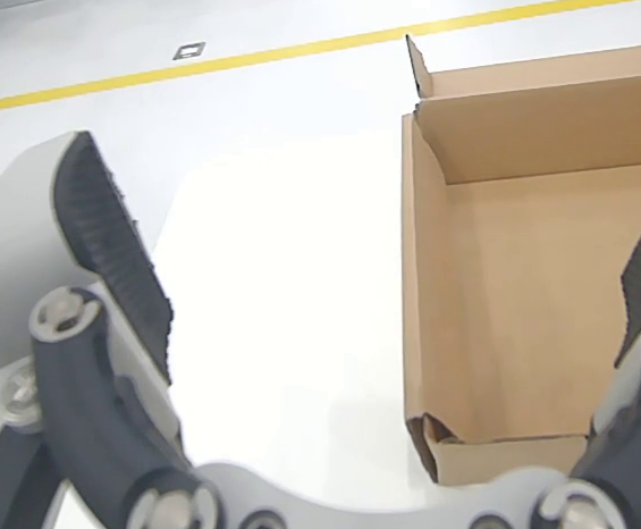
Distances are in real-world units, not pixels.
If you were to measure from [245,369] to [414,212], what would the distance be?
0.141 meters

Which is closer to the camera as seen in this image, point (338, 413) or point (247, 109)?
point (338, 413)

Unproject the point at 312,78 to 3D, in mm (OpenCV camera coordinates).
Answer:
(-34, -682, 1948)

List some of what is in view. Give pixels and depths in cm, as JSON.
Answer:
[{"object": "cardboard box", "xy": [462, 100], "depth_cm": 35.4}]

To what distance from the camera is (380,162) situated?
0.434 metres

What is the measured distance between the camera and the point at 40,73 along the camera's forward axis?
2532mm

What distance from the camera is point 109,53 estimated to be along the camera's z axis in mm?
2493

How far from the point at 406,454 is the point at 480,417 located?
0.043 metres

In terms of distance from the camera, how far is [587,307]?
0.300 metres

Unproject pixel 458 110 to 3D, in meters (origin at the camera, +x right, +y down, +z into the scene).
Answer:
(0.095, -0.105, 0.358)

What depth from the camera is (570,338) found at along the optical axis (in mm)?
291

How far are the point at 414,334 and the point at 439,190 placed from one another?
0.485ft

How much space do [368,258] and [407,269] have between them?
0.115m

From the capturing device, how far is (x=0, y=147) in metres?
2.157

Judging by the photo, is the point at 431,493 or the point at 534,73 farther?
the point at 534,73

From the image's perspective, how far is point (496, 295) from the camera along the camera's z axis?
320 millimetres

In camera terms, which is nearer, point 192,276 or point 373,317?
point 373,317

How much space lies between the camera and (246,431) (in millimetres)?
320
